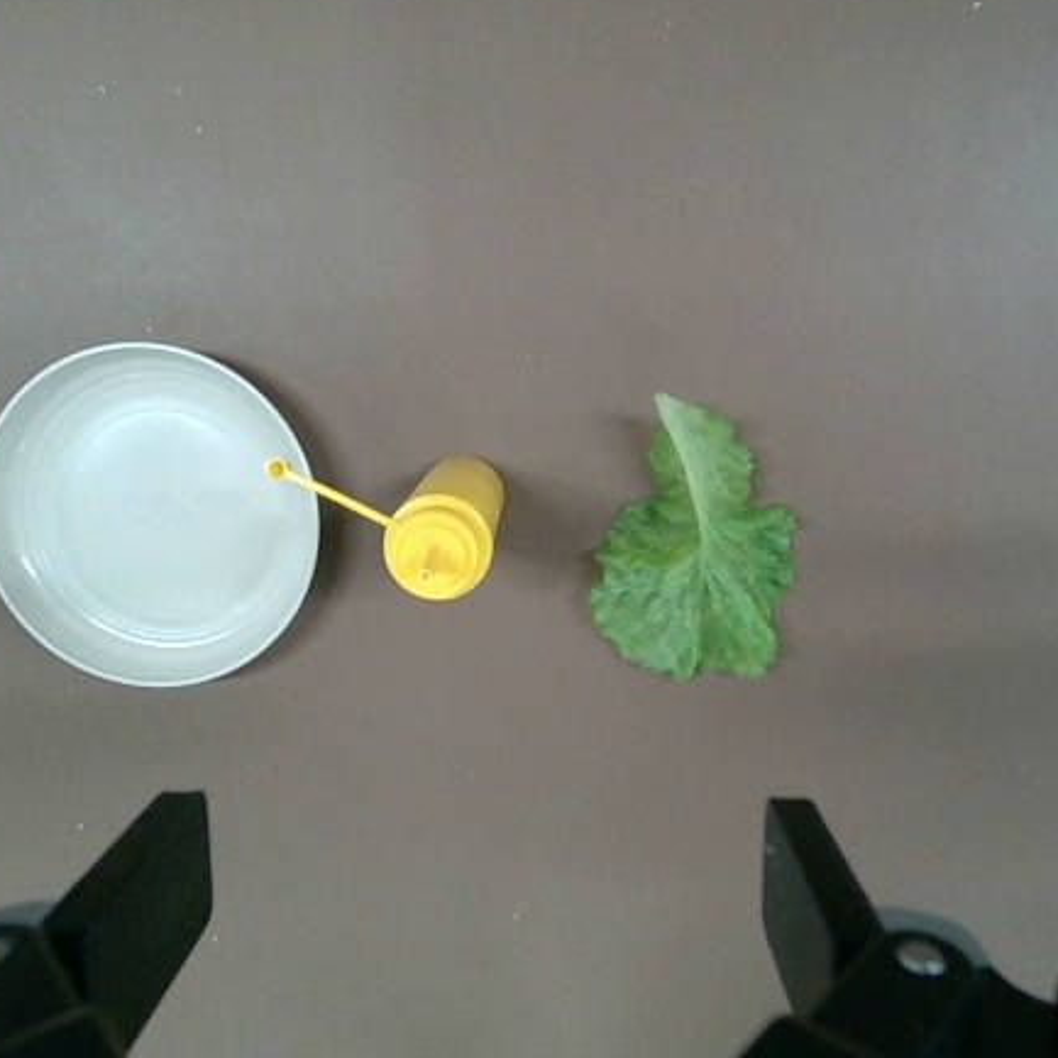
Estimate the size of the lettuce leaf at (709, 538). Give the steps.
True size ≈ 14.1 cm
Edges: (662, 672), (744, 442)
Apparent size = √((744 - 662)² + (672 - 442)²) = 244 px
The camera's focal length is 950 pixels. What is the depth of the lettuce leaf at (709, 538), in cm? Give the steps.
Distance from the camera = focal length · true size / apparent size = 950 · 14.1 / 244 = 54.9 cm
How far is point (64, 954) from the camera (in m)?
0.112
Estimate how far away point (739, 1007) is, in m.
0.591
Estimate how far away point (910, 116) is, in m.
0.516
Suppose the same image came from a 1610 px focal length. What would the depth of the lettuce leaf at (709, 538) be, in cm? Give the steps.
Distance from the camera = focal length · true size / apparent size = 1610 · 14.1 / 244 = 93.0 cm
